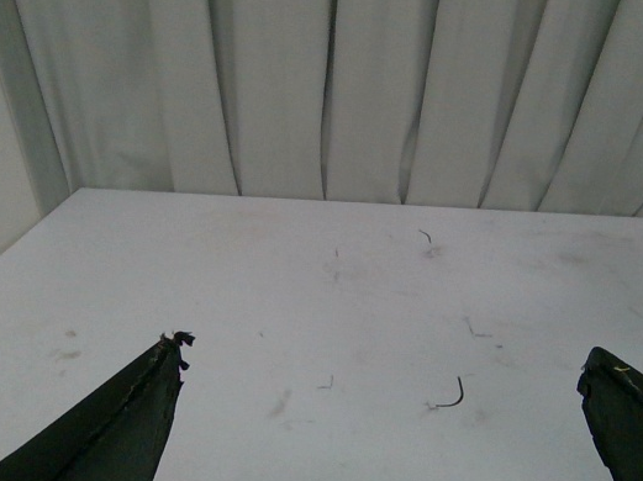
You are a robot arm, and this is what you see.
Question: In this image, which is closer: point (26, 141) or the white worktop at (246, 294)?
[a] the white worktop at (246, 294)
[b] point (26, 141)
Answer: a

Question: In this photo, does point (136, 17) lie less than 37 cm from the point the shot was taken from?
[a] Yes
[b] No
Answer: b

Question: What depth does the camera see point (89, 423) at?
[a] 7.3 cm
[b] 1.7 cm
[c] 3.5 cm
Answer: a

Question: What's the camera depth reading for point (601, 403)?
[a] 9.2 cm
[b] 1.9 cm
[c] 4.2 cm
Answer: a

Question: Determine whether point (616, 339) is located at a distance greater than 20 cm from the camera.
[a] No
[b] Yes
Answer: b

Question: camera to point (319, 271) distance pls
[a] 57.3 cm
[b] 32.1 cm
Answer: a

